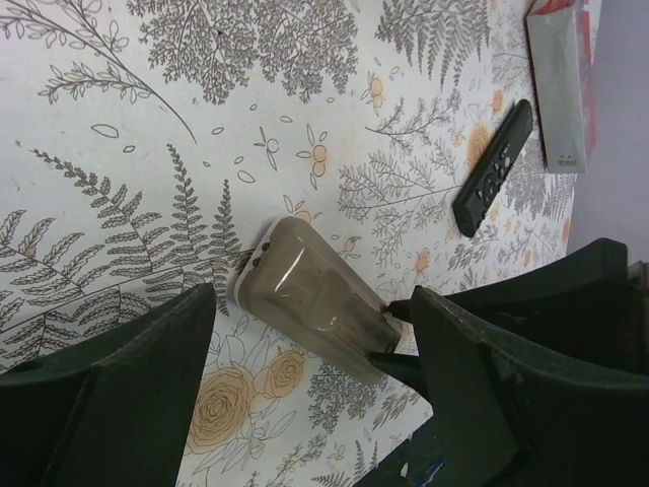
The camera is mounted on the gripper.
(1) Moving forward 20 inches along where it's aimed, does the hand stay short of the box seen at column 558, row 22?
Solution: no
(2) Quick one: is the slim black remote seen at column 479, row 192 leftward of the tool tip?
Solution: no
(3) Ignoring left-right and up-down, how far ahead of the fingers along the gripper's pointing direction is the slim black remote seen at column 479, row 192?
Solution: About 6.2 inches.
(4) How far left or right of the fingertips is the box seen at column 558, row 22?
Solution: Roughly 8.5 inches right for the box seen at column 558, row 22.
